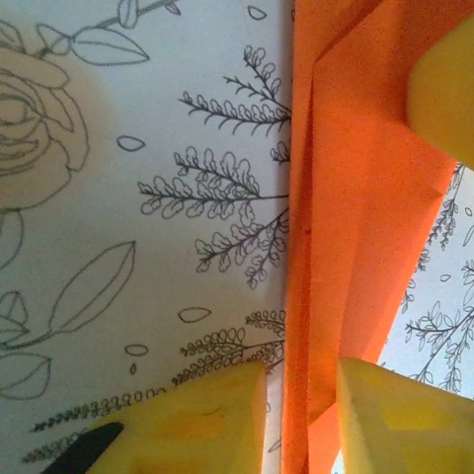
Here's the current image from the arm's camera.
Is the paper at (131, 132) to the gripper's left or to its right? left
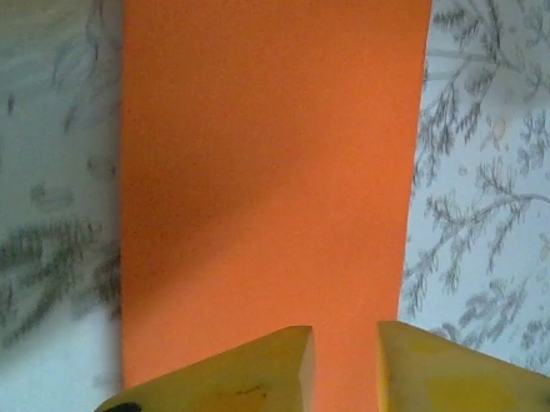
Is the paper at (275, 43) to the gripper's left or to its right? left
